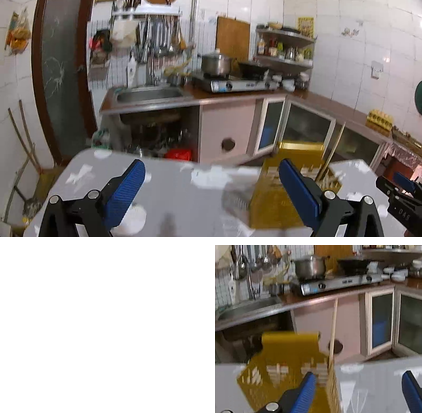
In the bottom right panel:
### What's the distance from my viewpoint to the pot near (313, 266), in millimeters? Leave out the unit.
1220

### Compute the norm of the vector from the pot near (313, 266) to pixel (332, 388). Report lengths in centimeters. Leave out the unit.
112.0

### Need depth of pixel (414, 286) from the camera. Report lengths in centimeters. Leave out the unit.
123.2

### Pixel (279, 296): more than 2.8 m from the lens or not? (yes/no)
no

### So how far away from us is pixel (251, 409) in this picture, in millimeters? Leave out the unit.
337

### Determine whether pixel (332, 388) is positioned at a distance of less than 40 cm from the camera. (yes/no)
yes

